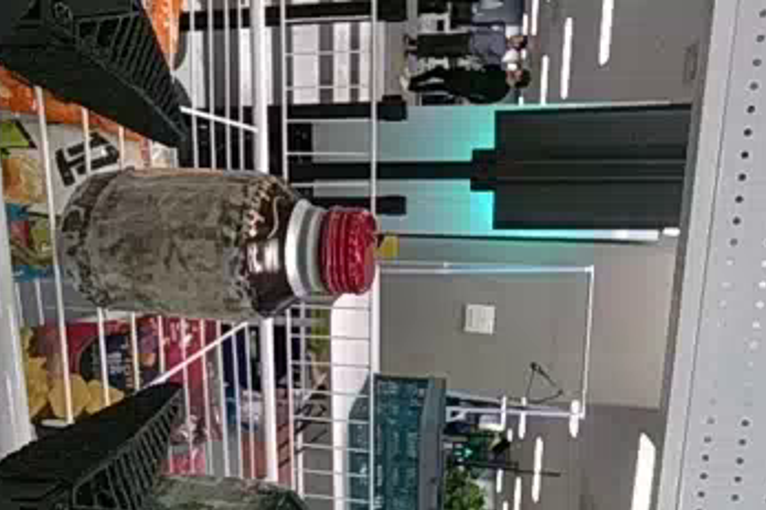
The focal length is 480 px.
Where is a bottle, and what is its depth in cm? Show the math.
Pixel: (182, 241)
Edge pixels: (58, 231), (373, 256)
Size in the image = sqrt((373 - 58)^2 + (256 - 231)^2) = 316 px
True size: about 13.4 cm
Distance = focal length * true size / size in the image = 480 * 13.4 / 316 = 20.4 cm
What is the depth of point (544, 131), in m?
1.26
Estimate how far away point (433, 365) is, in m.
2.14
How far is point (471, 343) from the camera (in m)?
2.09
